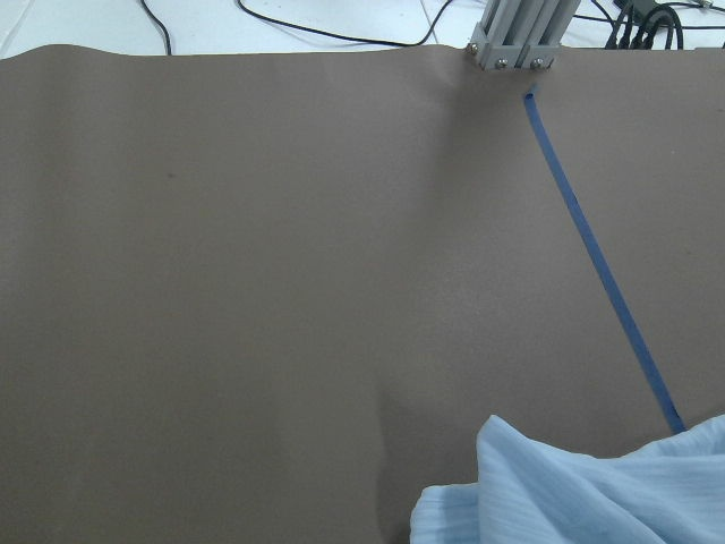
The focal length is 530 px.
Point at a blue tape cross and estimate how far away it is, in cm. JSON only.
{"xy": [620, 306], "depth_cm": 34.5}
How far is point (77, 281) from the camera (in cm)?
30.3
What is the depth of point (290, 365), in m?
0.297
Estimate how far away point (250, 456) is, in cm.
27.0
